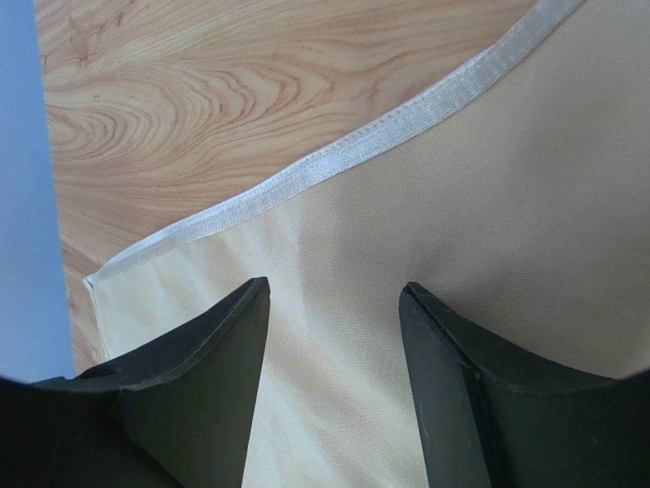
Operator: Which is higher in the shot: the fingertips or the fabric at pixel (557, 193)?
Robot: the fabric at pixel (557, 193)
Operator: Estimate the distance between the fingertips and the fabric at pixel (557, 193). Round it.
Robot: 7 cm
